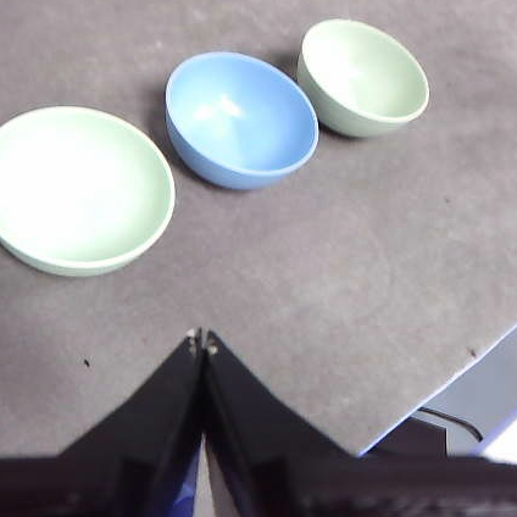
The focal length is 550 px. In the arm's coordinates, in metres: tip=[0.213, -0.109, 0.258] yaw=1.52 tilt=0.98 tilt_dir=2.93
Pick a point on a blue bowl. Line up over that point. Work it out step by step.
Blue bowl: pixel (243, 122)
Spot straight below the gripper: (105, 514)
Offset right in the picture ≈ 0.096 m
Offset up in the picture ≈ 0.334 m
Picture right, in the arm's axes = (cos(yaw), sin(yaw)) = (cos(1.52), sin(1.52)) = (0.051, 0.999)
Picture up, in the arm's axes = (-sin(yaw), cos(yaw)) = (-0.999, 0.051)
Move = offset right * picture right + offset up * picture up = 0.096 * (0.051, 0.999) + 0.334 * (-0.999, 0.051) = (-0.329, 0.113) m
Target = tip + move = (0.213, -0.109) + (-0.329, 0.113) = (-0.116, 0.004) m
Length of the move = sqrt((-0.329)^2 + 0.113^2) = 0.348 m
Lined up to begin with (within 0.02 m)? 0.348 >= 0.02, so no
